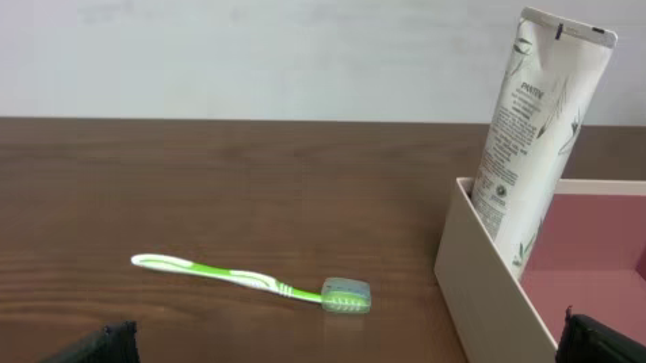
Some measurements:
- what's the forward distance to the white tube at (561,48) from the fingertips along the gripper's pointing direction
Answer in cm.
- Estimated 17.7 cm.
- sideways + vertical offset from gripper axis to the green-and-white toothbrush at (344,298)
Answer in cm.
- Move 0.4 cm right and 14.2 cm down.
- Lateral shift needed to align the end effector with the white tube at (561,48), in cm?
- It's 12.1 cm right.
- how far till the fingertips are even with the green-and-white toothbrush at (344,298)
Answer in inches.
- 7.1 in from the fingertips.
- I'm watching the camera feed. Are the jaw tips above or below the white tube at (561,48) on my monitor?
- In the shot, the jaw tips are below the white tube at (561,48).
